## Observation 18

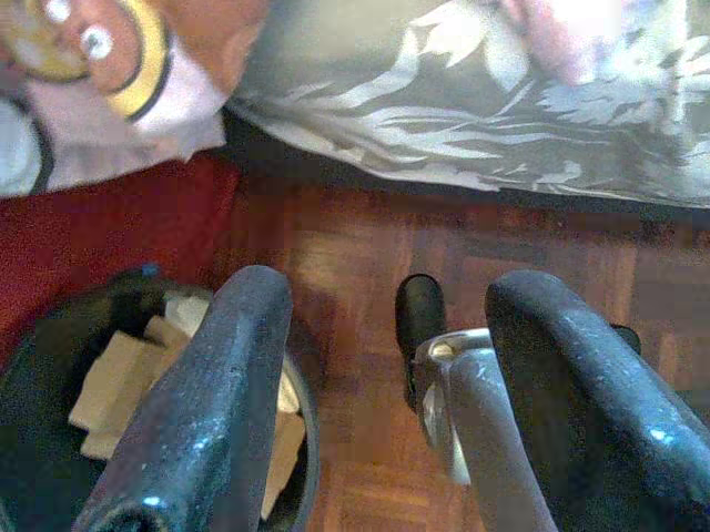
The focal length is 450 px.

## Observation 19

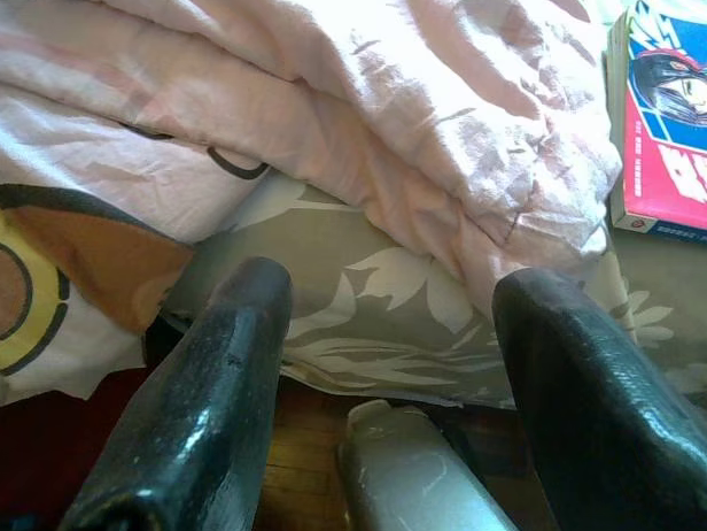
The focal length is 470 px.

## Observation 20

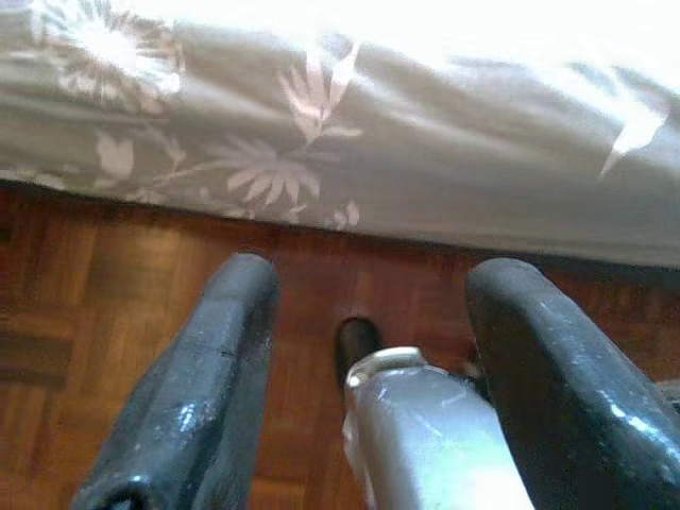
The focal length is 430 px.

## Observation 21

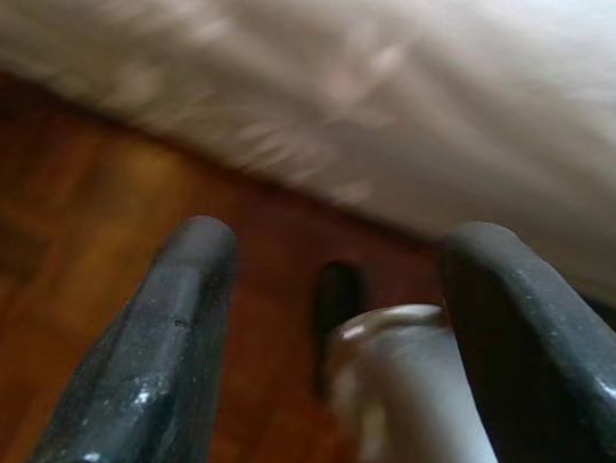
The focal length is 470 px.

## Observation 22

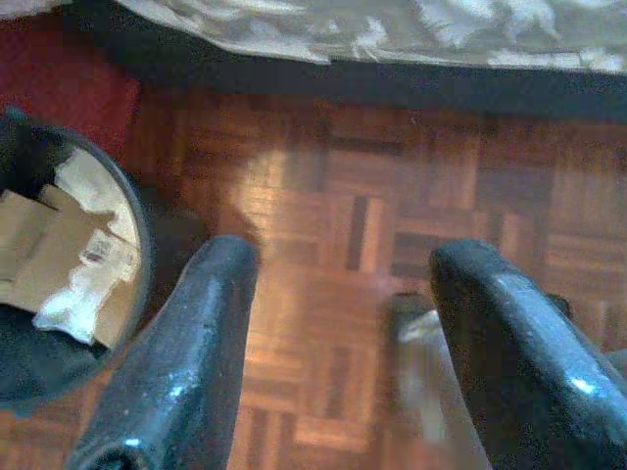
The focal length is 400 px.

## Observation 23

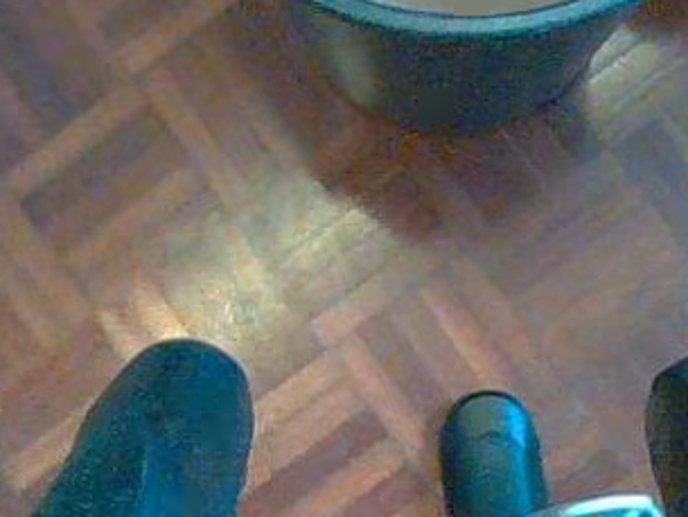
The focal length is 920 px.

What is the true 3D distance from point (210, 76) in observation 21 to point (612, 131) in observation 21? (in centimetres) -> 24.1 centimeters
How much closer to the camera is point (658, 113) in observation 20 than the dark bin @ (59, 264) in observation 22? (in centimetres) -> 28.3 centimeters
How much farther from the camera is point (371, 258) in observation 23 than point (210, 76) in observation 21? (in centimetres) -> 35.8 centimeters
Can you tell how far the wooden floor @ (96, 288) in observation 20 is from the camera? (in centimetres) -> 64.7 centimeters
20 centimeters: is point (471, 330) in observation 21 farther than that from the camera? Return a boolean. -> false
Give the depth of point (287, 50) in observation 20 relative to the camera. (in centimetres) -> 23.8 centimeters
